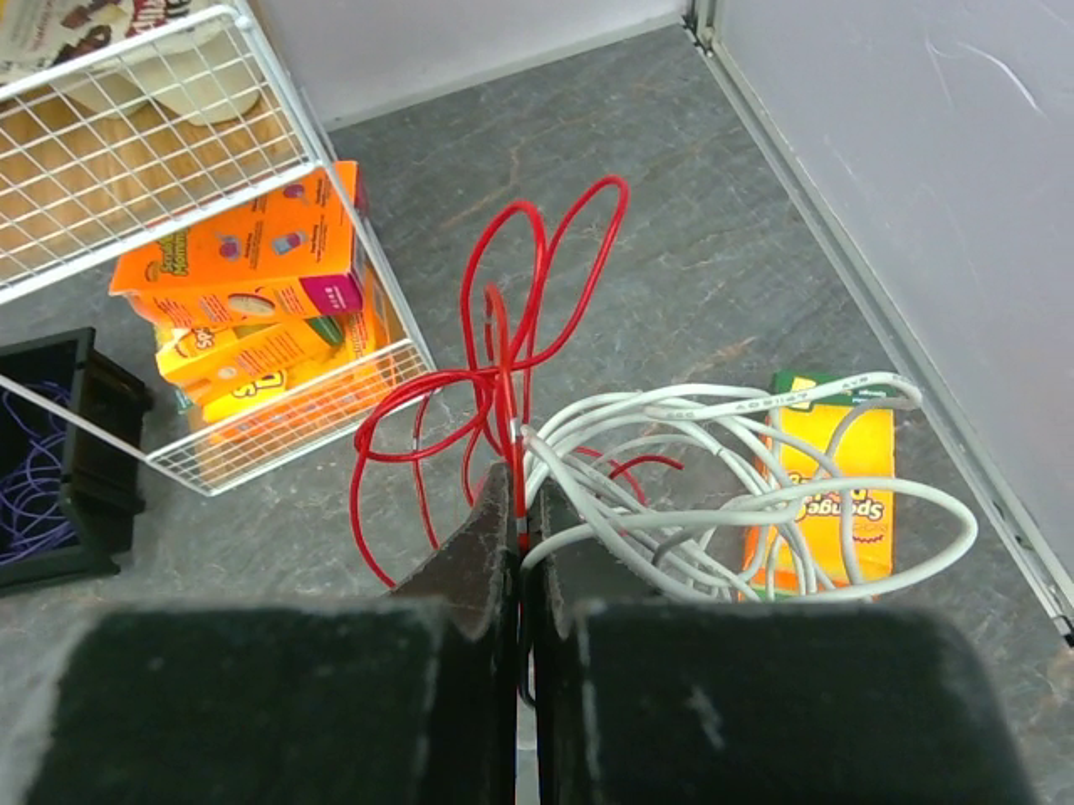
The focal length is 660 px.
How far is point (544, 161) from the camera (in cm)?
60.5
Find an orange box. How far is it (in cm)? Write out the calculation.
Position in the image: (277, 259)
Edges: (151, 321), (354, 233)
Apparent size = √((354 - 151)² + (321 - 233)²) = 221 px
True size ≈ 14.4 cm
Distance from the camera = focal length · true size / apparent size = 660 · 14.4 / 221 = 43.0 cm
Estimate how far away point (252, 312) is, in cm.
42.4
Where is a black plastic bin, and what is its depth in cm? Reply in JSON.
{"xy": [98, 477], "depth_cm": 45.6}
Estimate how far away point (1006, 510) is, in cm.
44.3
